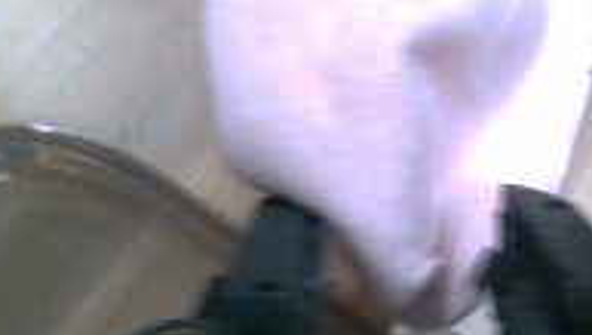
**Is pixel <286, 10> or pixel <75, 201> the nearer one?**
Pixel <286, 10>

**How long would a straight line from pixel <286, 10> to pixel <562, 13> be? Give it in centimetres.**
~5.9 cm

**what depth is pixel <562, 13> at
Give it in centimetres.**
~12.2 cm

**How far into the scene is pixel <50, 75>, counting from the camera? Give it in centimetres.**
~14.3 cm

**How far back from the lens is pixel <115, 185>? Give it in centimetres.**
~13.6 cm

**distance from camera to pixel <400, 198>? Give it in centimetres.**
~9.0 cm

